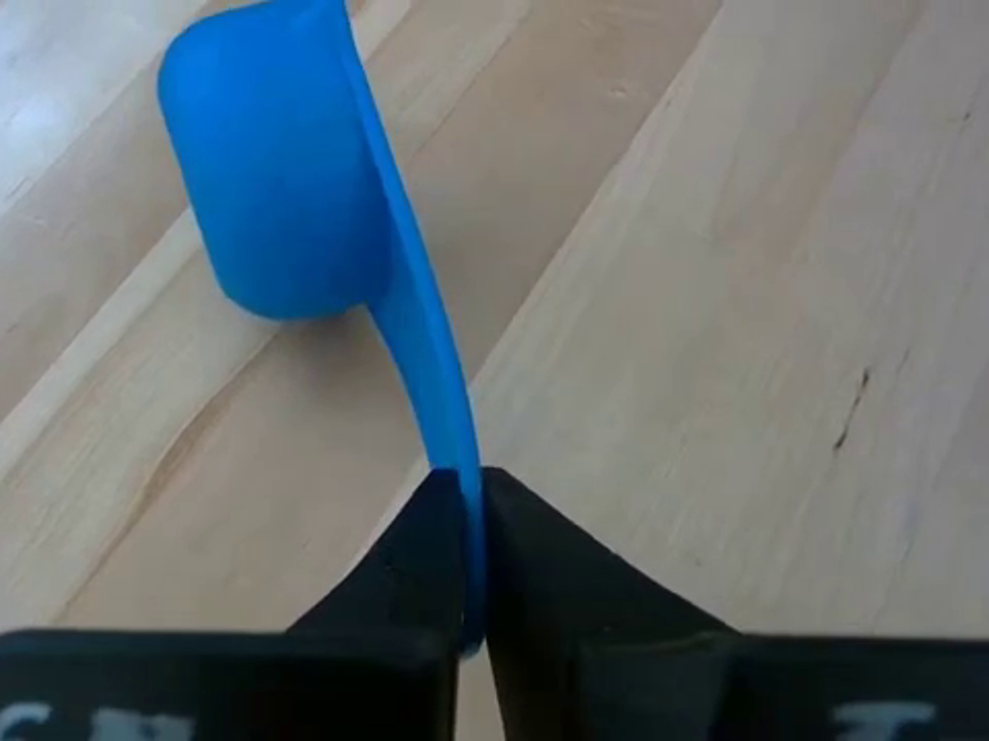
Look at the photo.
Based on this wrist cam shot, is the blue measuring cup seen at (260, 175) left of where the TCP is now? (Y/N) Y
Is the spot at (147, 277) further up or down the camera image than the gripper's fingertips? up
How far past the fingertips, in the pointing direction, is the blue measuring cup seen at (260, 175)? ~38 millimetres
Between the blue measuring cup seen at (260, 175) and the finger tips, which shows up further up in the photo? the blue measuring cup seen at (260, 175)
